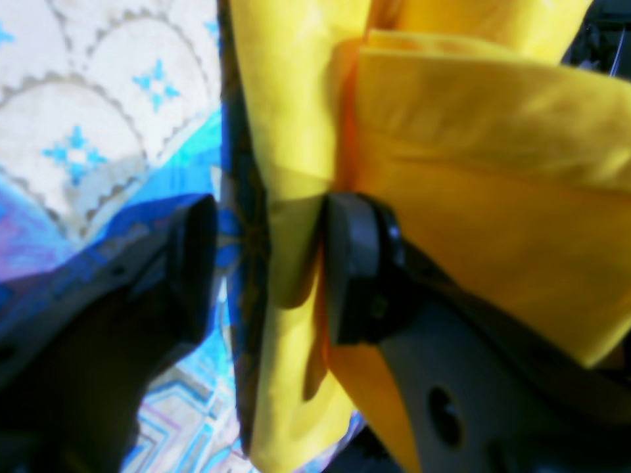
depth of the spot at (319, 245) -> 12.1 centimetres
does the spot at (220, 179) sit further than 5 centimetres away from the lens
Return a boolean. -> True
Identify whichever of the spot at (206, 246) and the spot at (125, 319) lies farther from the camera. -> The spot at (206, 246)
